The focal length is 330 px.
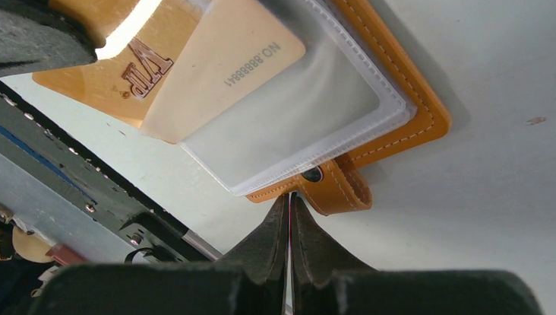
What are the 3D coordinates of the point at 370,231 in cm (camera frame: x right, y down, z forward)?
(4.1, 3.3, 14.4)

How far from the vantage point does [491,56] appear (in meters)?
0.073

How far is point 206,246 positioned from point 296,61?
8.22 inches

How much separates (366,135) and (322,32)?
3.0 cm

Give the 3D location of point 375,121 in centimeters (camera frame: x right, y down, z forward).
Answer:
(2.6, -0.9, 8.5)

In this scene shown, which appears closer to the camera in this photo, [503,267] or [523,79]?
[523,79]

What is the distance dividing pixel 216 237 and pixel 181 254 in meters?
0.065

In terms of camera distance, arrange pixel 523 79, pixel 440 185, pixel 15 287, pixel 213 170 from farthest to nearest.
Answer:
pixel 15 287 > pixel 213 170 > pixel 440 185 > pixel 523 79

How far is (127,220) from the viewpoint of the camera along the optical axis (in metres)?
0.286

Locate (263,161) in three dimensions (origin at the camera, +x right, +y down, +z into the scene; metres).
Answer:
(-0.005, 0.002, 0.118)

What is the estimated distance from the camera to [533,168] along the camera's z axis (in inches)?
3.44

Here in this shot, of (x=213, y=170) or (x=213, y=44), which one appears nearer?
(x=213, y=44)

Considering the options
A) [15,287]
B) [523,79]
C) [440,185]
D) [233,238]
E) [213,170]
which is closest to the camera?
[523,79]

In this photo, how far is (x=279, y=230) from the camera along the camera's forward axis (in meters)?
0.099

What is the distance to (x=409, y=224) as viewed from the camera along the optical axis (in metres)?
0.129

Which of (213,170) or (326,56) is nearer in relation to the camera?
(326,56)

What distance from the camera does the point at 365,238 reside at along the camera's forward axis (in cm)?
15.0

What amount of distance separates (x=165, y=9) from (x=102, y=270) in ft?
0.233

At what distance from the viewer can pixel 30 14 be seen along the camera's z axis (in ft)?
0.275

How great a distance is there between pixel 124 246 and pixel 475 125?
365 mm

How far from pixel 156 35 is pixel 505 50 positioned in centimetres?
8.7

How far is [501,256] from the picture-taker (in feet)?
0.386

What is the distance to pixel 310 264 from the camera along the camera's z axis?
7.3cm
